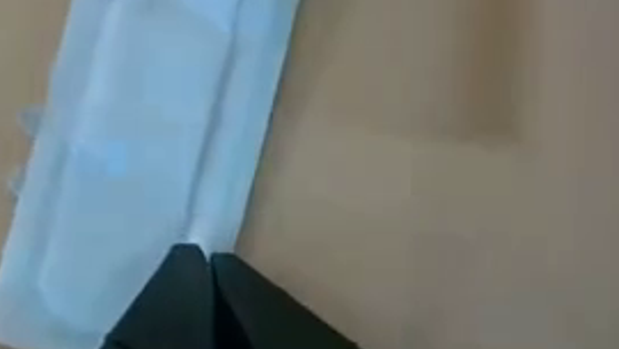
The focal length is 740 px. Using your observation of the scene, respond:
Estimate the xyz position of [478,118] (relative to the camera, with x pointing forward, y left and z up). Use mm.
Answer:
(96, -20, 7)

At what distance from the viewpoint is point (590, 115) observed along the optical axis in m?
0.097

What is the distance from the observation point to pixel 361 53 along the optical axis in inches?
3.83

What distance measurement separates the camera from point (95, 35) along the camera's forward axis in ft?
0.307

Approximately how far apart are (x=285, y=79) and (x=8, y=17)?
0.039 meters

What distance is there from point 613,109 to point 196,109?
50mm

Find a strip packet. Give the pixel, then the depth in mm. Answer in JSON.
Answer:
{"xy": [157, 196], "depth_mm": 93}

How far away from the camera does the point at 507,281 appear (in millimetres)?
92

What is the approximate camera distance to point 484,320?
0.091 m

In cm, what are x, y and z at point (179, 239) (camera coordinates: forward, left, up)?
(9.3, 1.6, -0.8)

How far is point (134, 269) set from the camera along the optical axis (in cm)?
9.2

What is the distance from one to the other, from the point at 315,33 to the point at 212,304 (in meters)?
0.037

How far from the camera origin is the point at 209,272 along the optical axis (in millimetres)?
92

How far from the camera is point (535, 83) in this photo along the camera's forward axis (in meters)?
0.097
